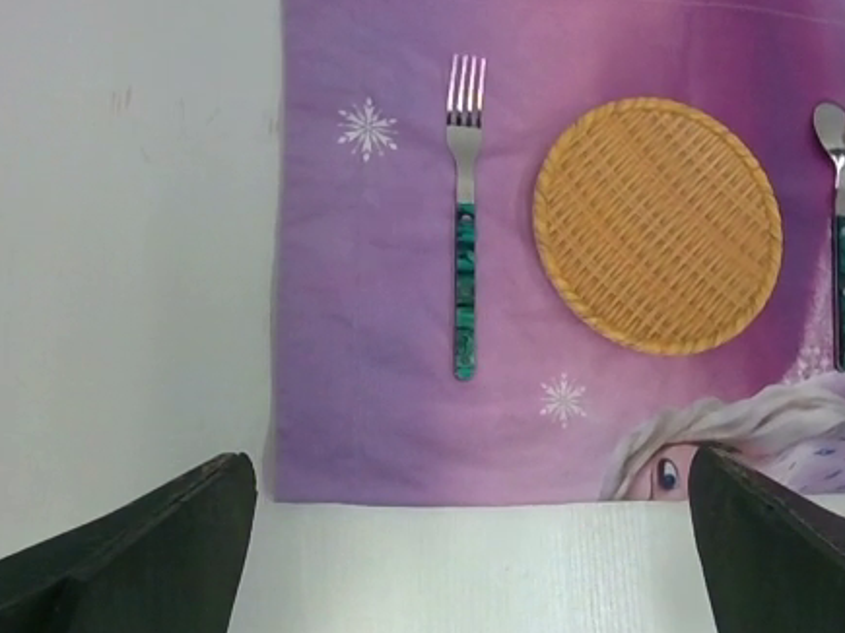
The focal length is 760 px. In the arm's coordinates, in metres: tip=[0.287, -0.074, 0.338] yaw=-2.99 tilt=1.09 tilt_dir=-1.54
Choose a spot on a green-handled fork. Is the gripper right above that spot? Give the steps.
Green-handled fork: at (465, 98)
Where the gripper would land: (353, 509)
Error right in the image ≈ 0.064 m
Error up in the image ≈ 0.273 m
Image right, in the arm's axes = (cos(yaw), sin(yaw)) = (cos(-2.99), sin(-2.99)) = (-0.989, -0.151)
Image up, in the arm's axes = (-sin(yaw), cos(yaw)) = (0.151, -0.989)
Move = error right × image right + error up × image up = 0.064 × (-0.989, -0.151) + 0.273 × (0.151, -0.989) = (-0.022, -0.280) m
Target = tip + move = (0.287, -0.074) + (-0.022, -0.280) = (0.265, -0.354) m
Distance to move = √((-0.022)² + (-0.280)²) = 0.281 m
Lined up (within 0.02 m)? 0.281 ≥ 0.02, so no
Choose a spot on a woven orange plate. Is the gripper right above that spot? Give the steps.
Woven orange plate: at (655, 208)
Where the gripper would land: (353, 509)
Error right in the image ≈ 0.199 m
Error up in the image ≈ 0.205 m
Image right, in the arm's axes = (cos(yaw), sin(yaw)) = (cos(-2.99), sin(-2.99)) = (-0.989, -0.151)
Image up, in the arm's axes = (-sin(yaw), cos(yaw)) = (0.151, -0.989)
Move = error right × image right + error up × image up = 0.199 × (-0.989, -0.151) + 0.205 × (0.151, -0.989) = (-0.166, -0.233) m
Target = tip + move = (0.287, -0.074) + (-0.166, -0.233) = (0.121, -0.307) m
Distance to move = √((-0.166)² + (-0.233)²) = 0.286 m
Lined up (within 0.02 m)? 0.286 ≥ 0.02, so no
